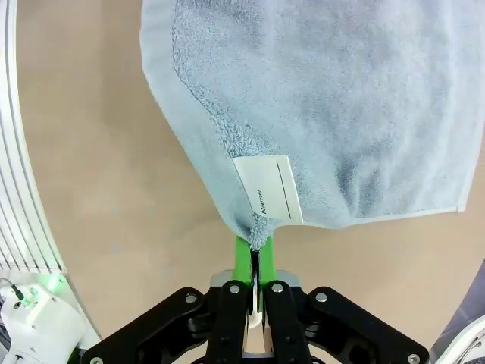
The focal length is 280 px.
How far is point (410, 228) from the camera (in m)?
0.27
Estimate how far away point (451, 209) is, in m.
0.26
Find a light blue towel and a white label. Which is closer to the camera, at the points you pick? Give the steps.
Light blue towel: pixel (361, 90), depth ≈ 19.1 cm
White label: pixel (283, 204), depth ≈ 14.3 cm
Compare the depths: 14.3 < 19.1
Closer to the camera: white label
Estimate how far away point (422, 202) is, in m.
0.25
